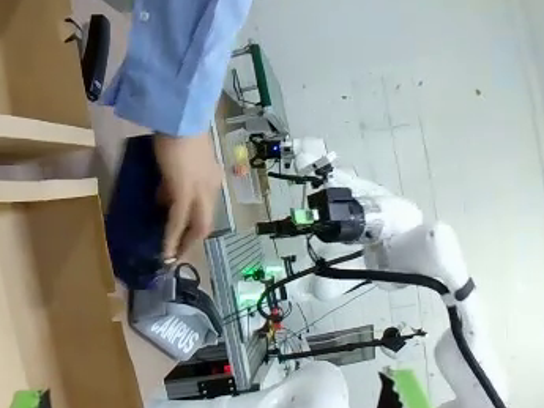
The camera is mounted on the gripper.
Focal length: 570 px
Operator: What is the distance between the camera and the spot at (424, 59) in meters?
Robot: 3.54
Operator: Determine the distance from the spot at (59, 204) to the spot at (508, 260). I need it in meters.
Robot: 3.42
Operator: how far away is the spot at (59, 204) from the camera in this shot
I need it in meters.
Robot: 0.52
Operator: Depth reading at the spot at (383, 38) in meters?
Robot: 3.59
